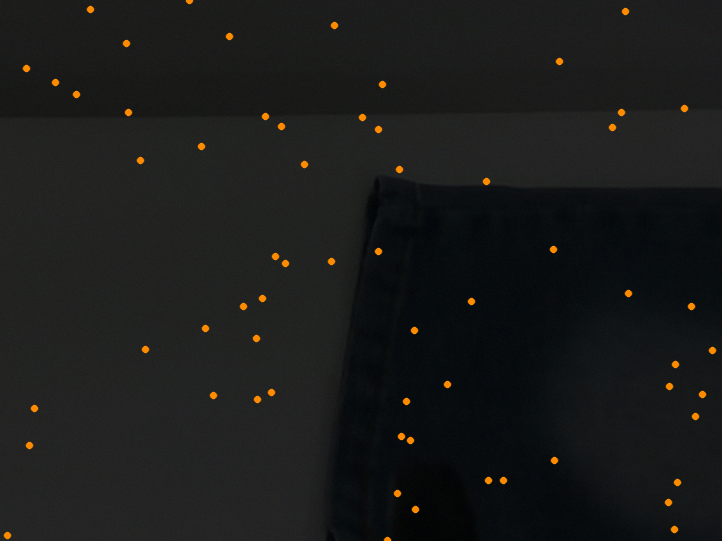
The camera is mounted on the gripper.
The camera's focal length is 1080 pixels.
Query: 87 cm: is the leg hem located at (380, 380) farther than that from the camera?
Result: no
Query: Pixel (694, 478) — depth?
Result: 44.1 cm
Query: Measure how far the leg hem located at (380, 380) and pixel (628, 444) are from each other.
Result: 10.3 cm
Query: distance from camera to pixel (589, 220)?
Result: 50.1 cm
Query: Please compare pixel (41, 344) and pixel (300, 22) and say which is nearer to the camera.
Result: pixel (41, 344)
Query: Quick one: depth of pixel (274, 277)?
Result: 47.7 cm
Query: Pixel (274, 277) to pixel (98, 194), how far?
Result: 9.0 cm
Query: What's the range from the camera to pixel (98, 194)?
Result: 49.0 cm
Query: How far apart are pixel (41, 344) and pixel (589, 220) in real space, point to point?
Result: 24.8 cm
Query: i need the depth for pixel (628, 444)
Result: 44.6 cm
